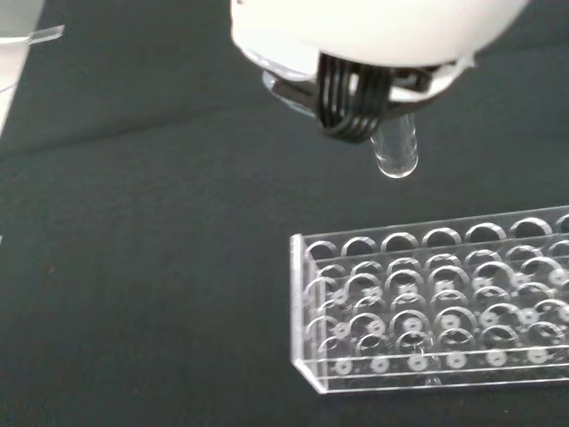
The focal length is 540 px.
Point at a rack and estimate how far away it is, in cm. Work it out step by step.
Location: (436, 307)
Opposite edges: (426, 222), (435, 387)
Apparent size = √((435 − 426)² + (387 − 222)²) = 165 px
Real size ≈ 11.8 cm
Distance from the camera = focal length × real size / apparent size = 540 × 11.8 / 165 = 38.6 cm
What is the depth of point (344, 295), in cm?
38.8
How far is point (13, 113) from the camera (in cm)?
59.0
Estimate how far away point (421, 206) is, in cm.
41.1
